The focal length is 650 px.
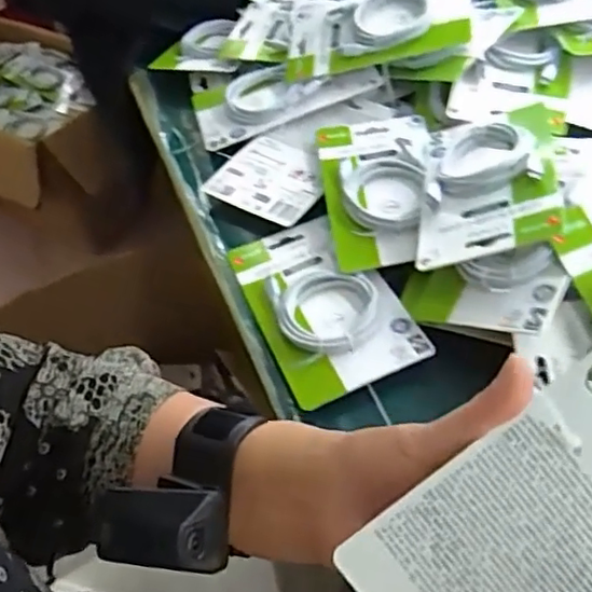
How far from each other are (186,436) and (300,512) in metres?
0.071

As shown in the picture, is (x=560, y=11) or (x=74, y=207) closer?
(x=560, y=11)

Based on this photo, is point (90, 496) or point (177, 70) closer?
point (90, 496)

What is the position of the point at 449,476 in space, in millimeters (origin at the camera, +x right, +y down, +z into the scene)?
(56, 66, 234)

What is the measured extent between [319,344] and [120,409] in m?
0.158

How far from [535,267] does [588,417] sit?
0.675 feet

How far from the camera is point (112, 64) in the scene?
88.6 centimetres

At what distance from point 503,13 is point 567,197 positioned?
247 mm

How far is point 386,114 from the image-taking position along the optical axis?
2.062 feet

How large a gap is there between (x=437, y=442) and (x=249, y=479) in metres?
0.098

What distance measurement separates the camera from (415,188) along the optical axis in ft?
1.772

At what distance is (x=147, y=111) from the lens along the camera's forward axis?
0.709m

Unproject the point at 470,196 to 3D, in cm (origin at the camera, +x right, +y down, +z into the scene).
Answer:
(13.0, -7.3, 47.5)

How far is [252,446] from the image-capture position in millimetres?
308

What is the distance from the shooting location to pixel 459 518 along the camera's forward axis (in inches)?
9.20

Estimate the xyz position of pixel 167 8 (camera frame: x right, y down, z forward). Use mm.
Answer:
(-148, -338, 787)

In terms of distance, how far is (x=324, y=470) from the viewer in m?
0.283

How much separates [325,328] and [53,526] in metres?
0.216

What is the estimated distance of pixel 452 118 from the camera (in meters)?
0.577

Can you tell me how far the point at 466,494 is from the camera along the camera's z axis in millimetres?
233

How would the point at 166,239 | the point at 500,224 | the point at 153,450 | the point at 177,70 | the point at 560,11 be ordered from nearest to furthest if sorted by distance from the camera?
the point at 153,450 < the point at 500,224 < the point at 560,11 < the point at 177,70 < the point at 166,239

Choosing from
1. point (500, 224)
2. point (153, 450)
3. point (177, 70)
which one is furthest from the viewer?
point (177, 70)

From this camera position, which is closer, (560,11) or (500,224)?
(500,224)
